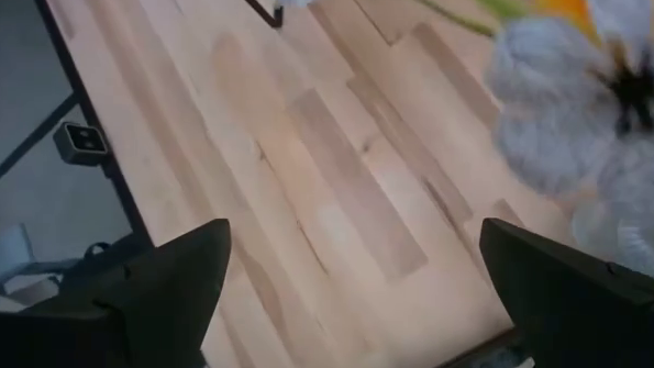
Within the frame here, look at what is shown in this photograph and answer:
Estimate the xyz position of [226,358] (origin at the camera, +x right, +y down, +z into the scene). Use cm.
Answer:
(-11.3, 19.7, 40.8)

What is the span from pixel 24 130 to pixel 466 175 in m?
2.197

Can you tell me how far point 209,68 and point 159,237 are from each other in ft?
0.713

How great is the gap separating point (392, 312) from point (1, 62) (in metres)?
2.464

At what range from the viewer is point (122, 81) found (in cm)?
48.2

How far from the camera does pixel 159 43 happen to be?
464 millimetres

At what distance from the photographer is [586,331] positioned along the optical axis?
0.069 m

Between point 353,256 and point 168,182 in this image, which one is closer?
point 353,256

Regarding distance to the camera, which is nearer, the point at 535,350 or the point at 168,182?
the point at 535,350

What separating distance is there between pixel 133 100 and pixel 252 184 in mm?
216

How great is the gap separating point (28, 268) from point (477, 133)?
2.896ft

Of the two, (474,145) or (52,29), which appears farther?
(52,29)

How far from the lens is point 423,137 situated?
34.4 cm

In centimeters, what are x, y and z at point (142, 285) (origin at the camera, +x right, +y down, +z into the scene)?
(-3.5, 1.9, 6.8)

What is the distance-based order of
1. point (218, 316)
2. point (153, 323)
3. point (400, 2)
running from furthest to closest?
point (218, 316) → point (400, 2) → point (153, 323)

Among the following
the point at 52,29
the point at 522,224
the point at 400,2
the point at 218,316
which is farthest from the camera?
the point at 52,29

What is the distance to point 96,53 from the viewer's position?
0.502m

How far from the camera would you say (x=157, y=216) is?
1.473 ft

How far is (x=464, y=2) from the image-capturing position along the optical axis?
33.7cm

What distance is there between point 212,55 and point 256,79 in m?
0.073

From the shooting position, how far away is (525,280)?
0.086 metres

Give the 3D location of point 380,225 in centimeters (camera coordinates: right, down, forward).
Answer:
(5.3, 4.1, 35.5)

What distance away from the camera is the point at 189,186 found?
0.435m
